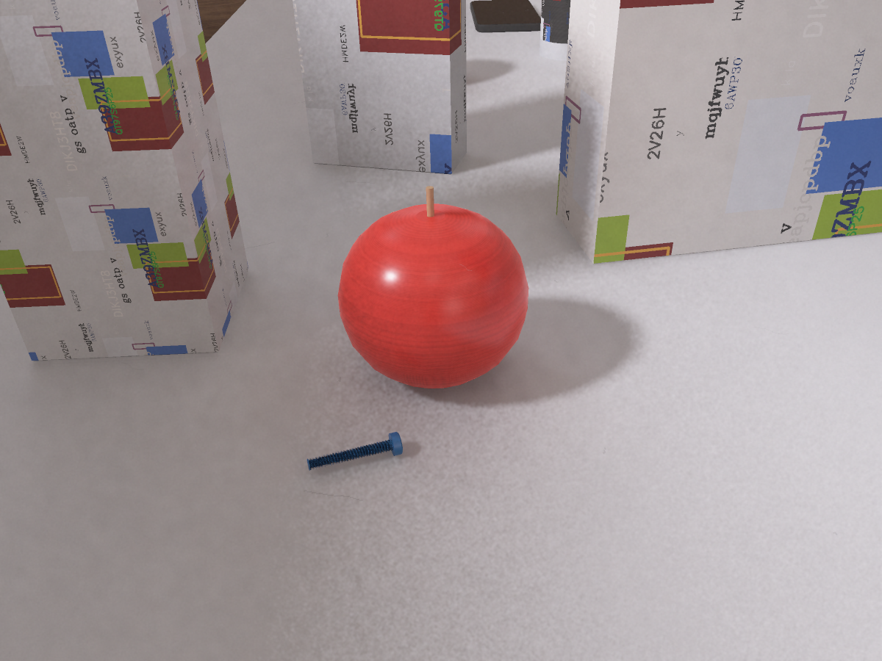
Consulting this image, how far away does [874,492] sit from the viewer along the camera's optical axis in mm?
222

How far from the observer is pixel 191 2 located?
0.911 ft

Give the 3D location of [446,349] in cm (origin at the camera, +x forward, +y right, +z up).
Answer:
(23.7, 0.2, -0.6)

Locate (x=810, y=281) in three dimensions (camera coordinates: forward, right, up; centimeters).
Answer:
(32.9, 16.7, 2.2)

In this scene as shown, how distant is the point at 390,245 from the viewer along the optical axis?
23.9 cm

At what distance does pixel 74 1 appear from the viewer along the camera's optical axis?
220mm

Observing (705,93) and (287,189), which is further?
(287,189)

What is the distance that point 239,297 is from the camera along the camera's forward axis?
330 mm

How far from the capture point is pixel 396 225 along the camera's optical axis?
24.5 centimetres

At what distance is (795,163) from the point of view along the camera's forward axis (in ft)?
1.104

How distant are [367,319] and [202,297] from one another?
0.077 m

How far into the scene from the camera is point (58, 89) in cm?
23.4

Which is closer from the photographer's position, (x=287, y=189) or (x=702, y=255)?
(x=702, y=255)

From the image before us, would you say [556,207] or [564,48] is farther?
[564,48]

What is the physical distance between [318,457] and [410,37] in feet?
0.890

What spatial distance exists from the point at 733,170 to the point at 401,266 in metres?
0.184

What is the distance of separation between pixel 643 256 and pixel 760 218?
5.9cm
